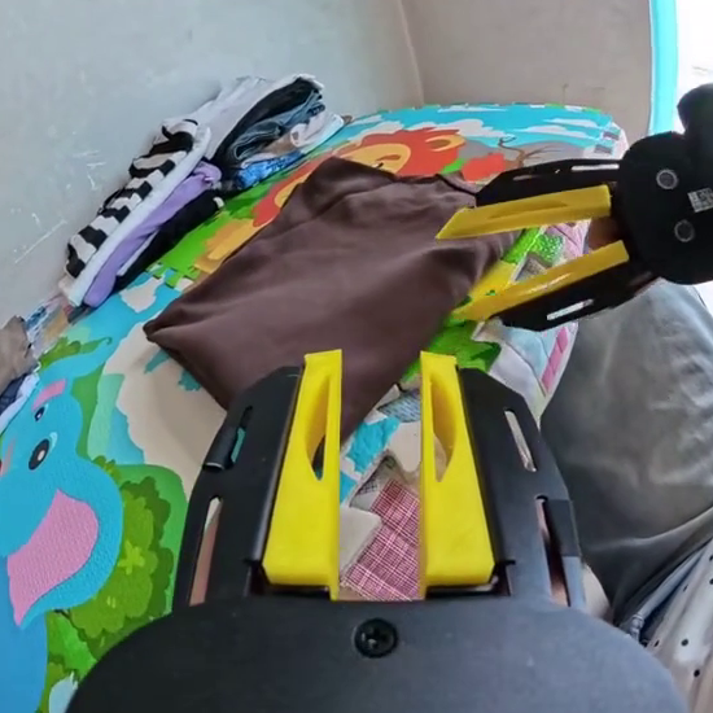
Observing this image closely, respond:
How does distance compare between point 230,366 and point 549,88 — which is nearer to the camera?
point 230,366

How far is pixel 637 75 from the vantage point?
1118mm

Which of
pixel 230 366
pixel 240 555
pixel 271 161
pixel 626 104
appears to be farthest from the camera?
pixel 626 104

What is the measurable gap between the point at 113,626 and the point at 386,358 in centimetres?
38.0

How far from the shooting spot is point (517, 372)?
0.356m

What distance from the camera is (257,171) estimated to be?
3.126 ft

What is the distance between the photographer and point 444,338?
34.9 cm

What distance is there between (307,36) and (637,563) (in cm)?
209.2

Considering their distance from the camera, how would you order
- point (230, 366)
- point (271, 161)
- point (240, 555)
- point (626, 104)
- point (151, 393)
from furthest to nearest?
point (626, 104), point (271, 161), point (151, 393), point (230, 366), point (240, 555)

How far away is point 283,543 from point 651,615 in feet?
1.619

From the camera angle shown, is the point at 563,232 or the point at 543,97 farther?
the point at 543,97

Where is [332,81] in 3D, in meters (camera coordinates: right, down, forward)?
(-0.143, -1.352, 1.492)

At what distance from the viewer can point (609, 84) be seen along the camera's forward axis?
1250 millimetres

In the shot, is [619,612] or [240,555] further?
[619,612]

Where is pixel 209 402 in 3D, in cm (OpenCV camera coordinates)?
(-17.2, 5.3, 40.5)

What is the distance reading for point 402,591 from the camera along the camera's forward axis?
0.890 feet

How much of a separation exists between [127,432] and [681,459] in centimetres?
72.6

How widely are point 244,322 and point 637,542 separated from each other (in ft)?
1.943

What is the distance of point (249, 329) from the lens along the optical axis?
38.3cm

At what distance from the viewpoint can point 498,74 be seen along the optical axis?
159.4 centimetres

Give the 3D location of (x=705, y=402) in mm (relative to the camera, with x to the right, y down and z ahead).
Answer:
(453, 64, 335)

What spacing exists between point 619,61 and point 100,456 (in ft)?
7.816

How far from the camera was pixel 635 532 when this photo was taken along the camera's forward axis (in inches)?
15.04
